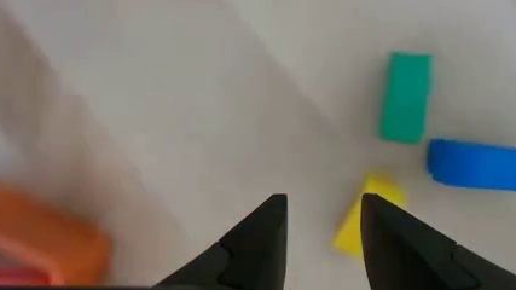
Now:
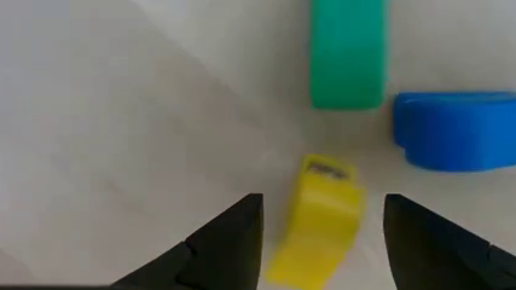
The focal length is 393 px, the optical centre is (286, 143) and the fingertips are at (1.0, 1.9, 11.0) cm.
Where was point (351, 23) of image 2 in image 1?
[409, 93]
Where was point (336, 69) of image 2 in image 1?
[398, 117]
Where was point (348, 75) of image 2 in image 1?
[404, 121]
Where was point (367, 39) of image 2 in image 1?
[417, 103]
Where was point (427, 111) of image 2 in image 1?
[448, 147]
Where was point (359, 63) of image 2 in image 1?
[411, 116]
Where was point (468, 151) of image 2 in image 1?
[470, 174]
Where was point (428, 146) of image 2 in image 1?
[446, 170]
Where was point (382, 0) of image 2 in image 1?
[428, 83]
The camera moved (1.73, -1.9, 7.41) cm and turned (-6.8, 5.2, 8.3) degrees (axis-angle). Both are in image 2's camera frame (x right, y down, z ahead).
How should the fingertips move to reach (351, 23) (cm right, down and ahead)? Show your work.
In image 1: (409, 93)
Lens distortion: small, but there's too little parallax to triangulate reliably
Estimated depth ≈ 9.3 cm
Right of the camera = (x − centre x) × depth / focal length = (351 − 286) × 9.3 / 393 = 1.5 cm
Down from the camera = (y − centre y) × depth / focal length = (23 − 143) × 9.3 / 393 = -2.8 cm
Offset = (right, down, depth) − fingertips = (1.5, -2.8, 9.3) − (1.0, 1.9, 11.0) = (0.5, -4.7, -1.7) cm
Would the fingertips close on that exact spot? no
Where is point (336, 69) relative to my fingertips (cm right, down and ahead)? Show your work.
In image 1: (398, 117)
Lens distortion: small
With the camera's turn undone = (398, 117) rotated by (6.8, -5.2, -8.3) degrees = (354, 57)
Disparity in x = 354 − 336 = 18 px
Pixels from centre = 354 − 286 = 68 px
Depth = (focal length × move right − pixels from centre × move ahead) / disparity = (393 × 1.73 − 68 × 7.41) / 18 = (679.89 − 503.88) / 18 = 176.01 / 18 = 9.8 cm
Right of the camera = (x − centre x) × depth / focal length = (336 − 286) × 9.8 / 393 = 1.2 cm
Down from the camera = (y − centre y) × depth / focal length = (69 − 143) × 9.8 / 393 = -1.8 cm
Offset = (right, down, depth) − fingertips = (1.2, -1.8, 9.8) − (1.0, 1.9, 11.0) = (0.2, -3.7, -1.2) cm
Would the fingertips close on that exact spot? no
